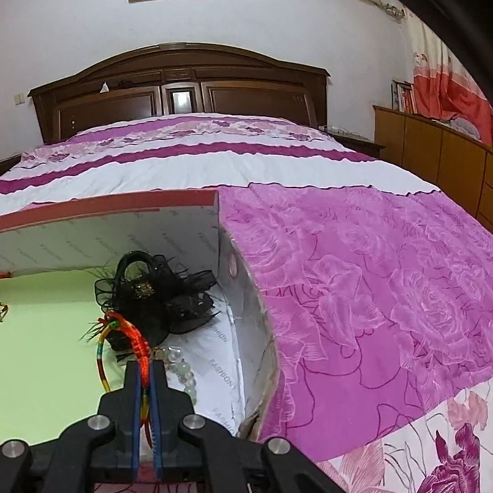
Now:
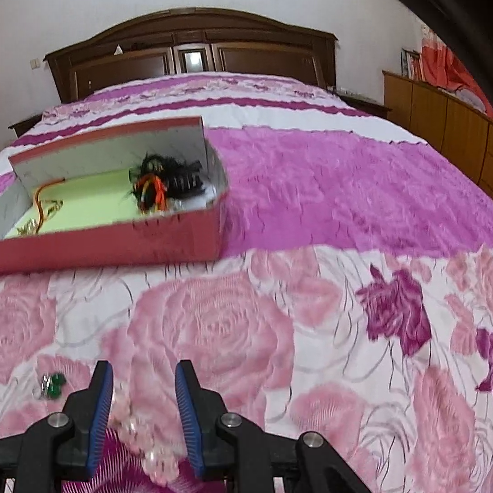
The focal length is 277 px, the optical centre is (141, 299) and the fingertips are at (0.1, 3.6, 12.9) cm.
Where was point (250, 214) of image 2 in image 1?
[294, 382]
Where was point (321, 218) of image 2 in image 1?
[388, 370]
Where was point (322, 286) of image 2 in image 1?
out of view
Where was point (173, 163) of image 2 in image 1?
[166, 273]
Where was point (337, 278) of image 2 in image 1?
[402, 481]
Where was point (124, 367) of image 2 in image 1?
out of view
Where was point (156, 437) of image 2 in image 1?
out of view
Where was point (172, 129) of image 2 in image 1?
[166, 209]
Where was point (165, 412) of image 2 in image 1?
out of view
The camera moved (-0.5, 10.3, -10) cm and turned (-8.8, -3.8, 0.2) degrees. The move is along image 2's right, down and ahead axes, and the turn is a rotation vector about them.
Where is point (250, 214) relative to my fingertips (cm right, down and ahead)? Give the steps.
In image 1: (294, 382)
Lens distortion: too large to triangulate
Estimated depth ~ 23.4 cm
Right of the camera ~ 10.0 cm
Down from the camera ~ -7.9 cm
Offset = (right, down, depth) - fingertips = (10.0, -7.9, 23.4) - (0.1, 3.6, 12.9) = (9.9, -11.5, 10.5) cm
Between the fingers? no
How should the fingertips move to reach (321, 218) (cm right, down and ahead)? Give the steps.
In image 1: (388, 370)
Lens distortion: too large to triangulate
Estimated depth ~ 21.7 cm
Right of the camera ~ 17.2 cm
Down from the camera ~ -7.8 cm
Offset = (right, down, depth) - fingertips = (17.2, -7.8, 21.7) - (0.1, 3.6, 12.9) = (17.1, -11.4, 8.8) cm
Between the fingers? no
